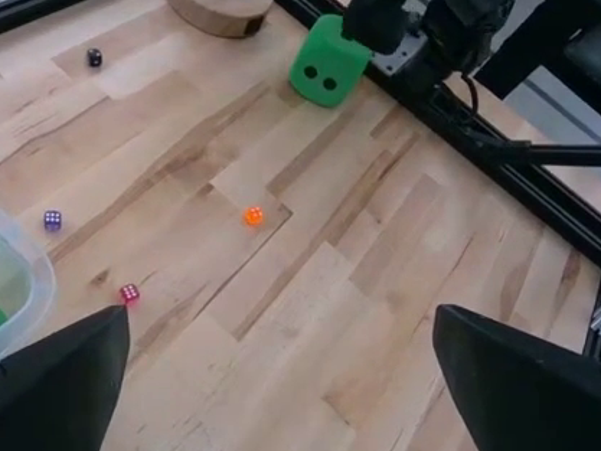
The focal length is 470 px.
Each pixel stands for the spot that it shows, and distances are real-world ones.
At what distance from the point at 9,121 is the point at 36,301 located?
28.4 centimetres

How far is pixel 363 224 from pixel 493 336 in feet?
1.494

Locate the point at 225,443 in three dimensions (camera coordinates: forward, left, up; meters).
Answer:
(0.364, 0.060, -0.175)

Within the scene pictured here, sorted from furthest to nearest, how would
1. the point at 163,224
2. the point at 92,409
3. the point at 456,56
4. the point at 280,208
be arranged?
1. the point at 456,56
2. the point at 280,208
3. the point at 163,224
4. the point at 92,409

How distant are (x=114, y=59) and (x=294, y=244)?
0.959ft

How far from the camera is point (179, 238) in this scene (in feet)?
1.433

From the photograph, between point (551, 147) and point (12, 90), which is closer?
point (12, 90)

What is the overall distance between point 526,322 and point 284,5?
533 mm

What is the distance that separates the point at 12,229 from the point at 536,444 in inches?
9.83

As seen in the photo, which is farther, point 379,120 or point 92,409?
point 379,120

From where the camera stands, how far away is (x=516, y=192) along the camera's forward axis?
26.91 inches

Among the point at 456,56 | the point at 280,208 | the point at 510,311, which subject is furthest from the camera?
the point at 456,56

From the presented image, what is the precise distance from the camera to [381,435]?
0.424 meters

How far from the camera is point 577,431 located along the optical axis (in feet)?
0.235

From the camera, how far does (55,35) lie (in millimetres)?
495

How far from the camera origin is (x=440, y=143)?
2.234 ft

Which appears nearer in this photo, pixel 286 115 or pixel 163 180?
pixel 163 180

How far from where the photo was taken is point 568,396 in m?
0.073

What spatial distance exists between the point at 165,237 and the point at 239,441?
0.193 meters

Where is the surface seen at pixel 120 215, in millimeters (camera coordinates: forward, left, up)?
(421, 169, 10)

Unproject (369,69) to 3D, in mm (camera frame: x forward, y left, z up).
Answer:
(682, -95, 220)

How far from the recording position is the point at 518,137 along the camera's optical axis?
752 millimetres

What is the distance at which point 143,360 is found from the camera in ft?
1.203
